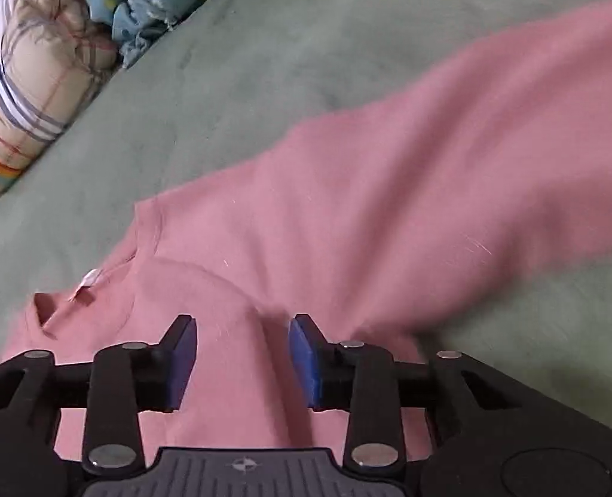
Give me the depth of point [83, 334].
30cm, roughly.
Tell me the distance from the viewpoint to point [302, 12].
I'd say 44cm.
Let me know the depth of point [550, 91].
I'd say 17cm.
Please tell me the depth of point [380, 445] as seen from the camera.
The camera is 6cm from point [380, 445].
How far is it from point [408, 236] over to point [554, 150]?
Approximately 7cm.
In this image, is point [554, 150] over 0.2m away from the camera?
No.
